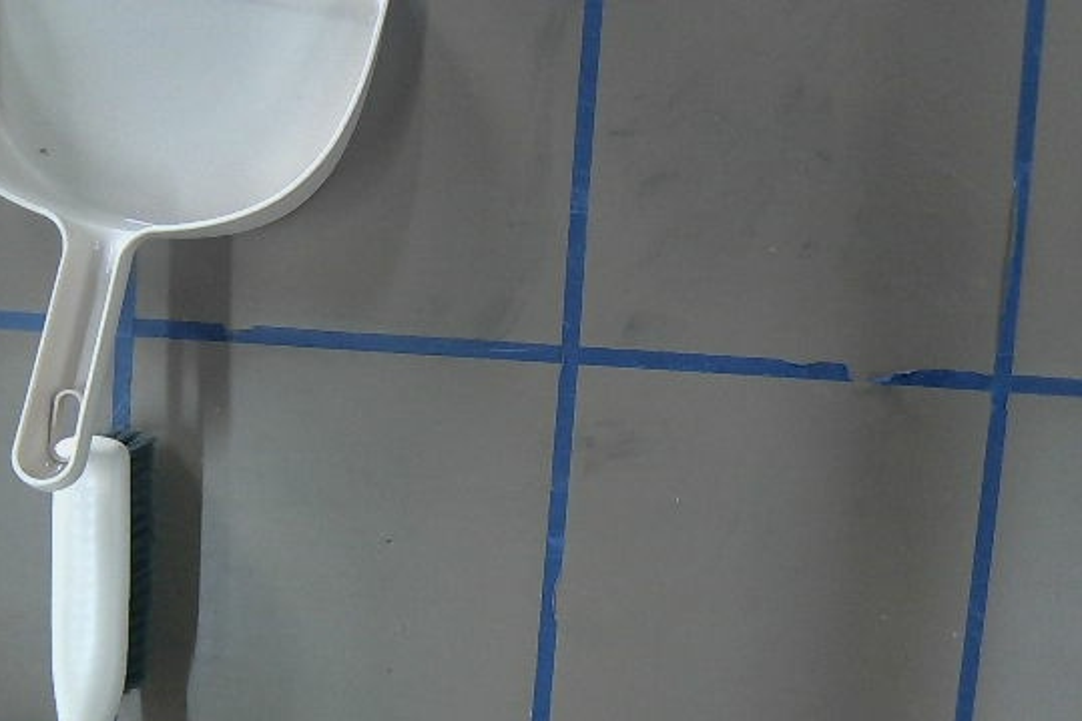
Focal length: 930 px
The estimated depth of the handle near (75, 352) from the camera is 43.4cm.
Physically, the handle near (75, 352) is about 12.4cm in length.
